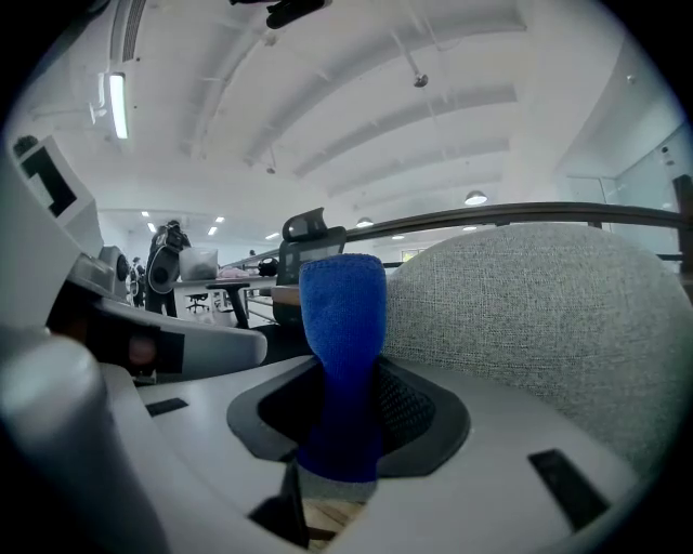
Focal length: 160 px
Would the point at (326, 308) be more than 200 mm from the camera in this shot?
no
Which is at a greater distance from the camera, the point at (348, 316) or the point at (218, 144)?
point at (218, 144)
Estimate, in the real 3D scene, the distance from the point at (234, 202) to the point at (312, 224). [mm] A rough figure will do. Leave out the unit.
4384
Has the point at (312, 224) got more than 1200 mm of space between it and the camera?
no
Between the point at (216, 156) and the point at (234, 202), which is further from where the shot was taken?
point at (234, 202)
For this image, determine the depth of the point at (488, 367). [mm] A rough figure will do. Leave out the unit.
73
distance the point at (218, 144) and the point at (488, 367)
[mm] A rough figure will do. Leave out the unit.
4378
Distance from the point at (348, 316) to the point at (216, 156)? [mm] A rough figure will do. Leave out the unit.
4581
